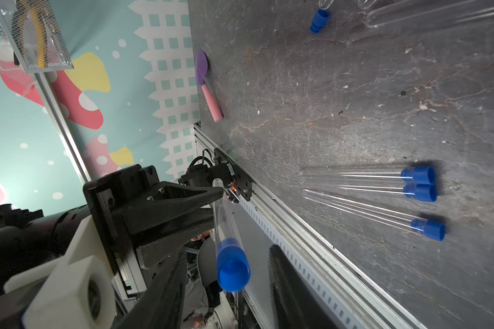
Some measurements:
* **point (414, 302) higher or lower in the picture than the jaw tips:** lower
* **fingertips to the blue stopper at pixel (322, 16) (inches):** right: 4 / up: 5 / forward: 8
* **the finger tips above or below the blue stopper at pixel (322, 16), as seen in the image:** below
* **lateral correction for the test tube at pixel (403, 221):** right
